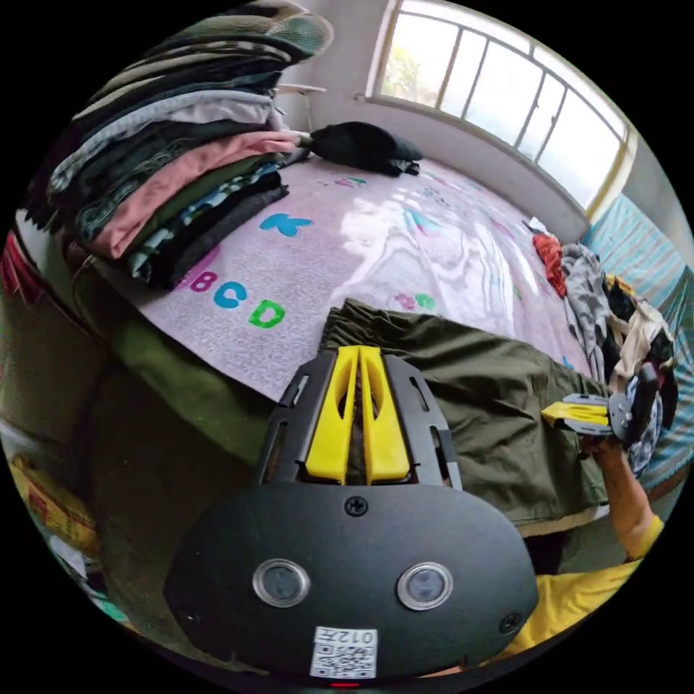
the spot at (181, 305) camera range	244 millimeters.
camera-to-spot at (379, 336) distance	266 millimeters.
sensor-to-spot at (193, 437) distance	187 millimeters.
